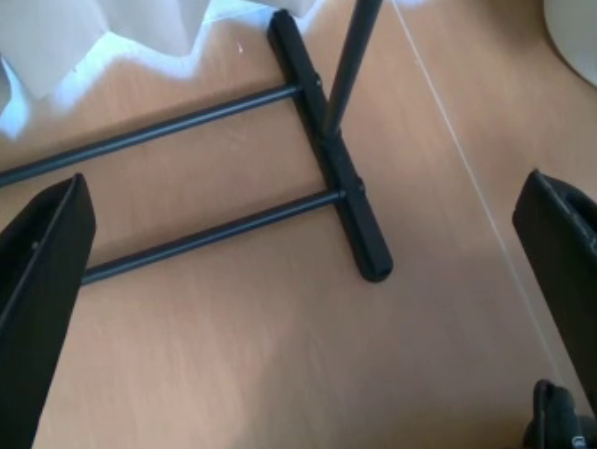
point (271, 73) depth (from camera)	84 cm
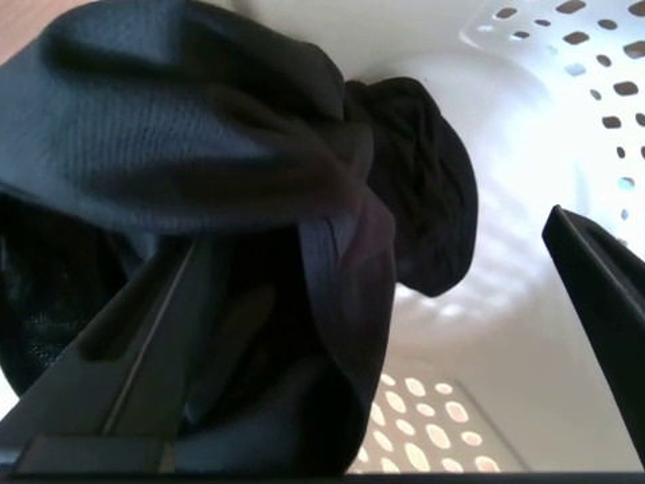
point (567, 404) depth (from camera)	38 cm
